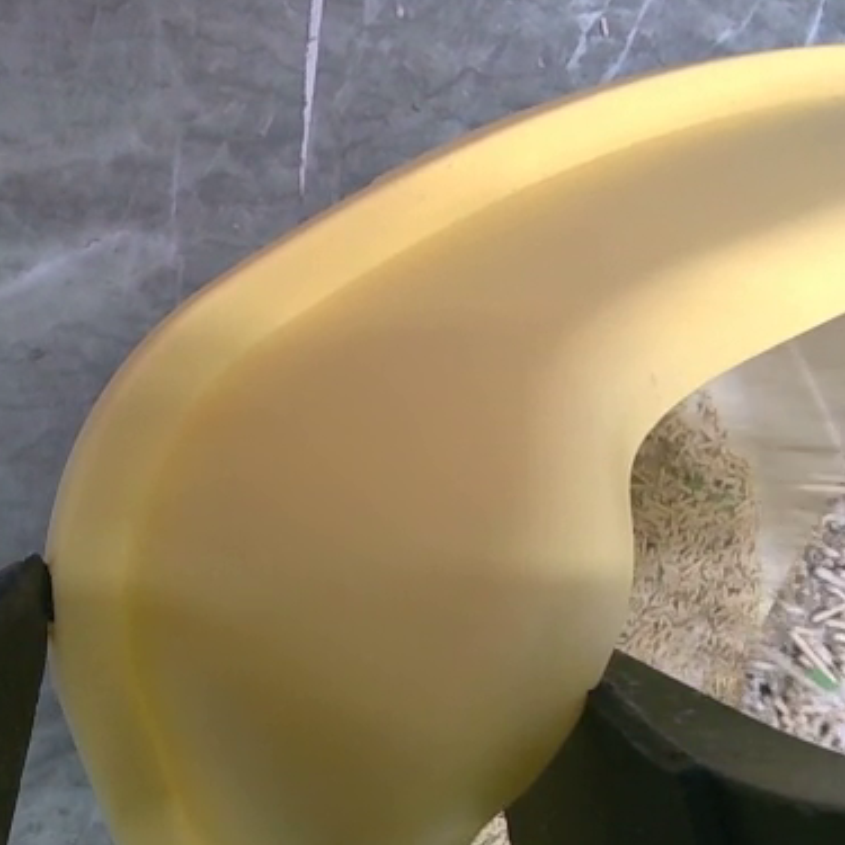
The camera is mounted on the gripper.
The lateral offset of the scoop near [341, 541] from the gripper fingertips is 1.1 cm to the right.
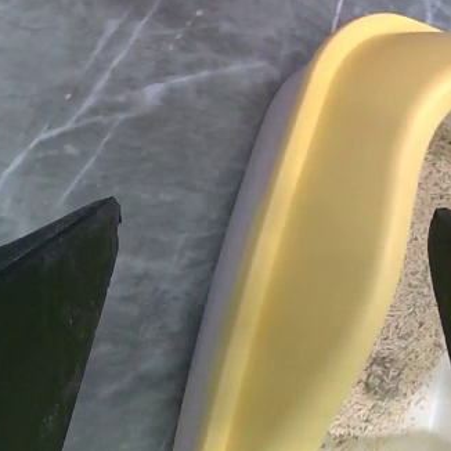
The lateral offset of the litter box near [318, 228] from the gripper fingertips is 1.7 cm to the right.
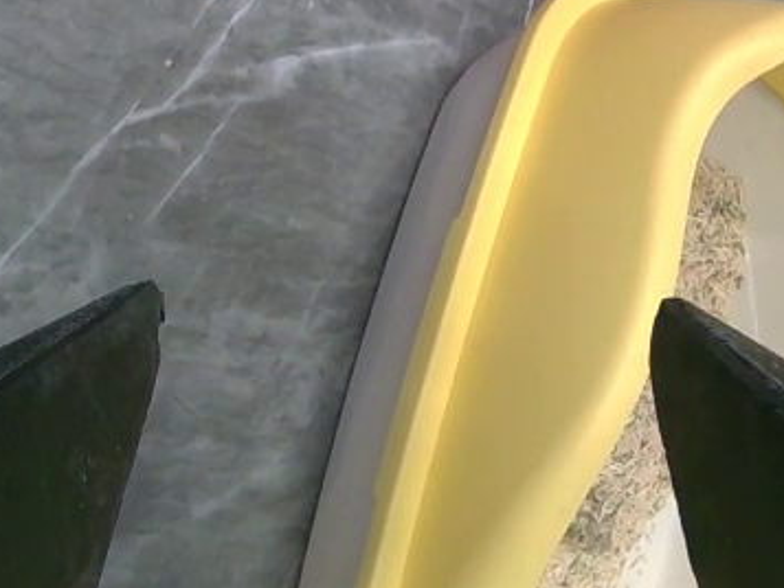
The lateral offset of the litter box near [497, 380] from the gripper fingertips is 2.5 cm to the right.
